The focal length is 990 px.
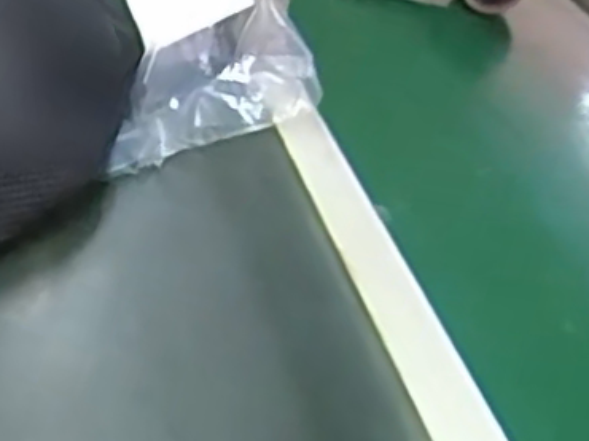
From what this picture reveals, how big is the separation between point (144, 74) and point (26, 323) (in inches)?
8.29

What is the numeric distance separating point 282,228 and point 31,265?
0.140 m

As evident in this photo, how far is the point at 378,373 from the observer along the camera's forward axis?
1.532 feet

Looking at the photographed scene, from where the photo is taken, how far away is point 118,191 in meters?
0.572

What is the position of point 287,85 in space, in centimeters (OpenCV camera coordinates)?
(-0.5, -8.9, 64.8)

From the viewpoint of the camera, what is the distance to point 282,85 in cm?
64.8

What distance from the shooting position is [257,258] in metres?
0.534

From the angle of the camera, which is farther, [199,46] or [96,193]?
[199,46]

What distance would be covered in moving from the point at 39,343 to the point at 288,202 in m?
0.171

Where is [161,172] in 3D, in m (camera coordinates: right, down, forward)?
(-0.080, -0.029, 0.591)

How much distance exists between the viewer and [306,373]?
18.22 inches

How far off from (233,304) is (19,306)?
0.354 feet

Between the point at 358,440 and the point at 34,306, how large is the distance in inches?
7.03

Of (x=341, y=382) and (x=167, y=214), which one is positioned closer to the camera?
(x=341, y=382)

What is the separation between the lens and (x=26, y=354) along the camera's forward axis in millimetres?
469

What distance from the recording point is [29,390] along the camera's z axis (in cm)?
44.9

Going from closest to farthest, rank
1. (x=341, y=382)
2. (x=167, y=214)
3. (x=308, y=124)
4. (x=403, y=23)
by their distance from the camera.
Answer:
1. (x=341, y=382)
2. (x=167, y=214)
3. (x=308, y=124)
4. (x=403, y=23)

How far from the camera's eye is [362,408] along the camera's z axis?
0.446m

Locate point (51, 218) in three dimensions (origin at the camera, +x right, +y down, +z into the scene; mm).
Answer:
(-129, -1, 518)

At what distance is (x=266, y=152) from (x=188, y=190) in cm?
5.9

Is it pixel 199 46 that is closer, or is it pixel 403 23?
pixel 199 46

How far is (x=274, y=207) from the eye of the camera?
22.47 inches

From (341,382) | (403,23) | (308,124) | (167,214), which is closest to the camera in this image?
(341,382)
